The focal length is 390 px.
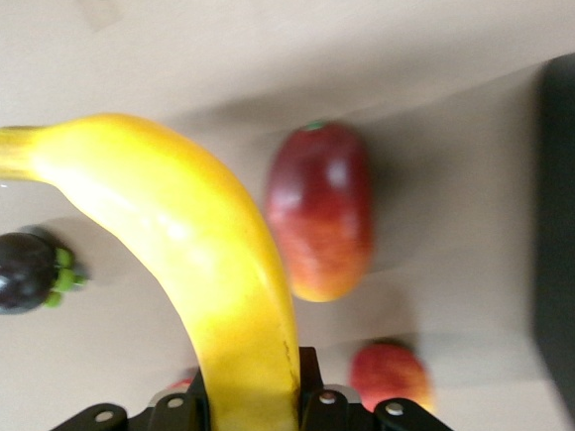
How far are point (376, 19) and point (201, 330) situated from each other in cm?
19.4

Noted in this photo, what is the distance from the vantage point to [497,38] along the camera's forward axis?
0.214 metres

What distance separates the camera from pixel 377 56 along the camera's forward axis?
0.225 meters

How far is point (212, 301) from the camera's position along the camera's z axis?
0.103m

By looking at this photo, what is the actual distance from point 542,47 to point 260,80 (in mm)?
161

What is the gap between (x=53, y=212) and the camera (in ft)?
0.992

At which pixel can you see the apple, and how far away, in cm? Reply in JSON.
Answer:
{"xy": [389, 376], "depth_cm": 28.6}

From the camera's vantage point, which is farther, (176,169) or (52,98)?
(52,98)

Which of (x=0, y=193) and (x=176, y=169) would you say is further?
(x=0, y=193)

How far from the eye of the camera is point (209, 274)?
3.96 inches

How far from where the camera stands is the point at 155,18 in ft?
0.753

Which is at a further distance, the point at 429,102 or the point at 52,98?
the point at 52,98

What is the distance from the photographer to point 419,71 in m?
0.226

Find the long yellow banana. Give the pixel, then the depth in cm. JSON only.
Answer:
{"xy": [188, 239], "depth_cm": 9.8}

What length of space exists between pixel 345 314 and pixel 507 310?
125 mm

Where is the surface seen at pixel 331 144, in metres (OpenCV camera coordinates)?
(0.025, -0.040, 0.215)

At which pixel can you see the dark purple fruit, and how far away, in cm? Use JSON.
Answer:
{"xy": [17, 271], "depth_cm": 27.6}

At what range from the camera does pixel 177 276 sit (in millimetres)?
102

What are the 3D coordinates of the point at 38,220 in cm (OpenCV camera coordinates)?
(-20.2, 0.4, 30.7)

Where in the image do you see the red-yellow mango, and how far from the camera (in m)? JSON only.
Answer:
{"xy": [321, 213], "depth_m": 0.218}

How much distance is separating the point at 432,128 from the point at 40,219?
0.994 ft
